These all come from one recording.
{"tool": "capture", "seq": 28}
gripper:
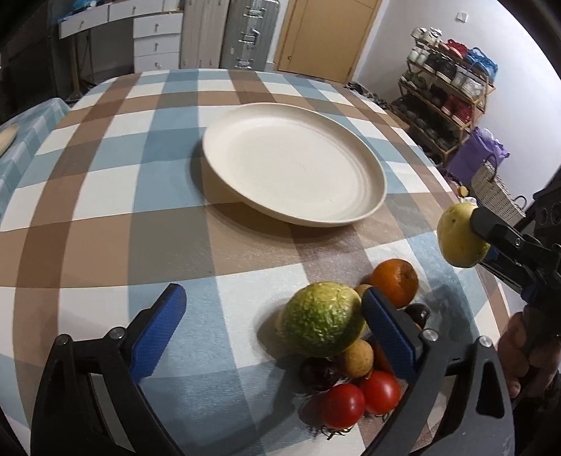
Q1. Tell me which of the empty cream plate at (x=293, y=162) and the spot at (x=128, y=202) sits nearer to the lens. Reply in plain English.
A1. Looking at the empty cream plate at (x=293, y=162) and the spot at (x=128, y=202), the camera sits closer to the spot at (x=128, y=202).

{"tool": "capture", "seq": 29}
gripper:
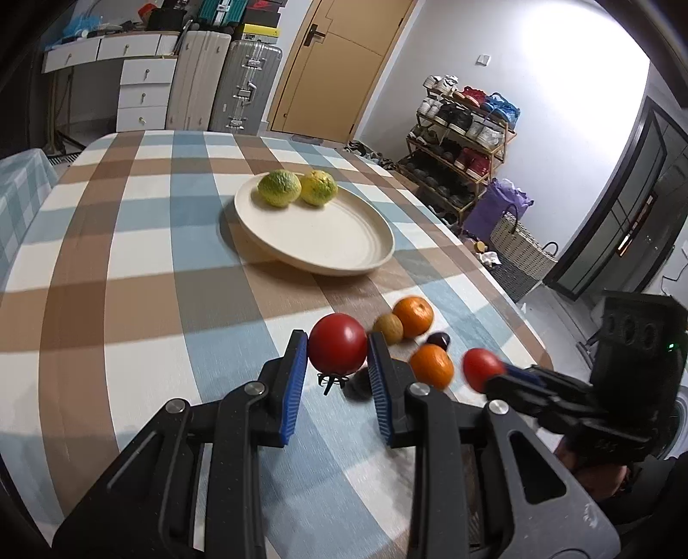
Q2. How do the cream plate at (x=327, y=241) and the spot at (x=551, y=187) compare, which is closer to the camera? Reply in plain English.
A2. Looking at the cream plate at (x=327, y=241) and the spot at (x=551, y=187), what sits nearer the lens is the cream plate at (x=327, y=241).

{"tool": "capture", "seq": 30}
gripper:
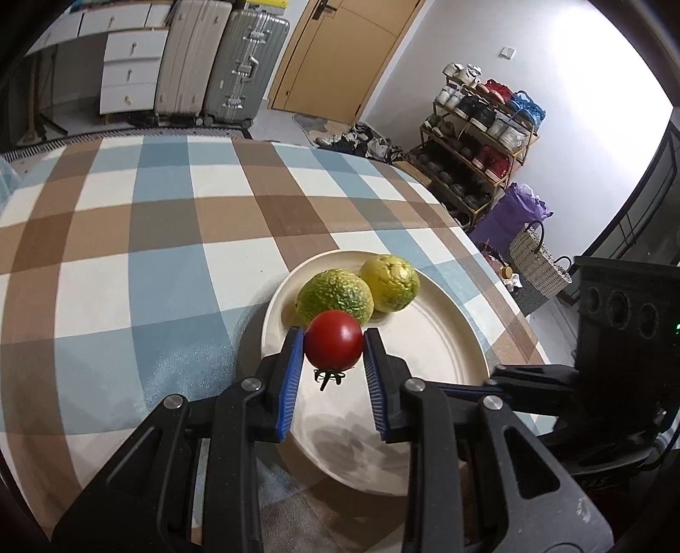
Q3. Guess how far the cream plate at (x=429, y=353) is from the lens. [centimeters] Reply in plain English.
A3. From the viewpoint of this photo, the cream plate at (x=429, y=353) is 21.5 cm away.

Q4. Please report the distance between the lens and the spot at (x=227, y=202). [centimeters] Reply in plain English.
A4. Relative to the camera, the spot at (x=227, y=202) sits at a depth of 24.3 cm.

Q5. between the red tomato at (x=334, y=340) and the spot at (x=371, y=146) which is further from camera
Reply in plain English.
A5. Of the red tomato at (x=334, y=340) and the spot at (x=371, y=146), the more distant from the viewpoint is the spot at (x=371, y=146).

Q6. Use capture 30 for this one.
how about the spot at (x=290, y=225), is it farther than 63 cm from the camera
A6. No

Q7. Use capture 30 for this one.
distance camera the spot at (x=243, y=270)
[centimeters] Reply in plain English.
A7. From the lens, the spot at (x=243, y=270) is about 19.9 cm away.

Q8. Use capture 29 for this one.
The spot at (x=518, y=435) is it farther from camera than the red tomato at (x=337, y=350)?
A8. No

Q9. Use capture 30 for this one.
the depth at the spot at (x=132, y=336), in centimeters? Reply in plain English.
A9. Relative to the camera, the spot at (x=132, y=336) sits at a depth of 12.6 cm.

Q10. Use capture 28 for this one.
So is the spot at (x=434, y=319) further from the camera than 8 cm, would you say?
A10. Yes

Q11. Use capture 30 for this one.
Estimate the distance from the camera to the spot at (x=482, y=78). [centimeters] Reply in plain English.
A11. The photo places the spot at (x=482, y=78) at a depth of 129.6 cm.

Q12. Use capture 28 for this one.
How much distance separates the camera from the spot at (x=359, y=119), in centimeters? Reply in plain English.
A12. Along the camera's viewing axis, the spot at (x=359, y=119) is 38.5 cm out.

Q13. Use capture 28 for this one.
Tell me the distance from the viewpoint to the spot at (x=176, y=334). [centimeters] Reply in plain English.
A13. The distance from the camera to the spot at (x=176, y=334) is 12.0 cm.

